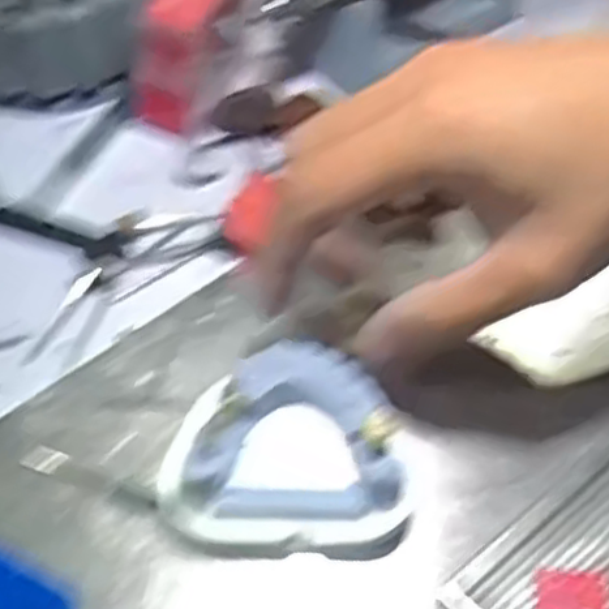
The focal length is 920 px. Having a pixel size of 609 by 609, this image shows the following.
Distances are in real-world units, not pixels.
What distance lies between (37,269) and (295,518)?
0.502 ft

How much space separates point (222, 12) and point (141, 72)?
1.65 inches

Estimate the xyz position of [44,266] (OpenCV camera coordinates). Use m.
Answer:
(-0.103, -0.013, 0.371)

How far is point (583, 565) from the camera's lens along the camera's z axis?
290mm

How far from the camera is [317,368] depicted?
31.5 centimetres

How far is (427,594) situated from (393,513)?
0.029m

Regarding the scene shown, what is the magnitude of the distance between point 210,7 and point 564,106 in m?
0.178

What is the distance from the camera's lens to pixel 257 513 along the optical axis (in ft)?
0.959

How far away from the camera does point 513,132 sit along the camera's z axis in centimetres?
28.1

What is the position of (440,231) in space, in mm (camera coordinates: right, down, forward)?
(49, -25, 346)

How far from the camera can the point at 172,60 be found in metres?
0.408

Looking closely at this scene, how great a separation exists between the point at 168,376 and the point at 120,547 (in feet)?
0.230

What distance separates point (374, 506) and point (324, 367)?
5.1 cm

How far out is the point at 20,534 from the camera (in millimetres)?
297

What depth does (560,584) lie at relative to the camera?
0.932 ft

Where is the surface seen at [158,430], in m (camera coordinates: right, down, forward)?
(-0.052, 0.045, 0.323)

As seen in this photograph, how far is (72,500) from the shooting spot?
0.304 metres

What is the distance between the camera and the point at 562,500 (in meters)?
0.312
